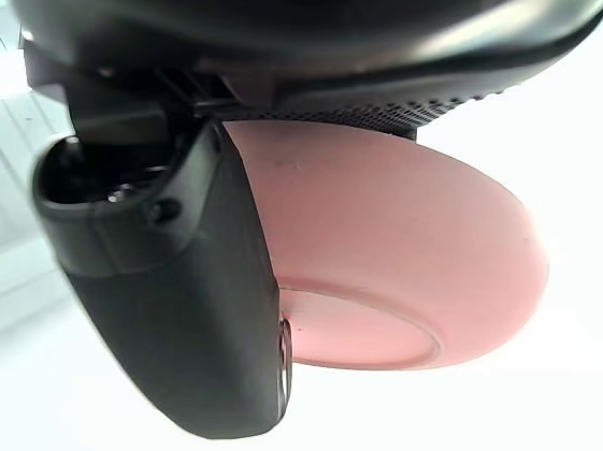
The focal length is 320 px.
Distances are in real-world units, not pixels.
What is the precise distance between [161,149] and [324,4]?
3.3cm

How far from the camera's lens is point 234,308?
6.3 centimetres

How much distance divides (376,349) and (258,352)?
0.321 ft

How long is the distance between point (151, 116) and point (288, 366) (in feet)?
0.307

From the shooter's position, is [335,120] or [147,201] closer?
[147,201]

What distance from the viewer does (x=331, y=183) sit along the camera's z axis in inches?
3.29

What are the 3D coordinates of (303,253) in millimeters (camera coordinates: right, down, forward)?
(1, 8, 86)

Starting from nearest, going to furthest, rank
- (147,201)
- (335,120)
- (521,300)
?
(147,201), (335,120), (521,300)

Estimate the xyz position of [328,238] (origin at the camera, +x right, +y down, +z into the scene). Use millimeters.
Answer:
(7, 4, 86)

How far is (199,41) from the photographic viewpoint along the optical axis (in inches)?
1.79

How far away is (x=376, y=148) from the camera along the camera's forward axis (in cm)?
8.2

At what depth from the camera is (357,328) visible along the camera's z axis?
13.9 cm

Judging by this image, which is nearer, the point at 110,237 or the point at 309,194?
the point at 110,237

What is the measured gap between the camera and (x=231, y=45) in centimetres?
4.5

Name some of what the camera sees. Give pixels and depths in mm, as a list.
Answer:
- pink cup (408,276): 90 mm

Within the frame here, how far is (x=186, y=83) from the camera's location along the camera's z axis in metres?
0.053

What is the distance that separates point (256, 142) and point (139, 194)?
4.1 cm

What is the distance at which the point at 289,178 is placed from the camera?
8.3 centimetres
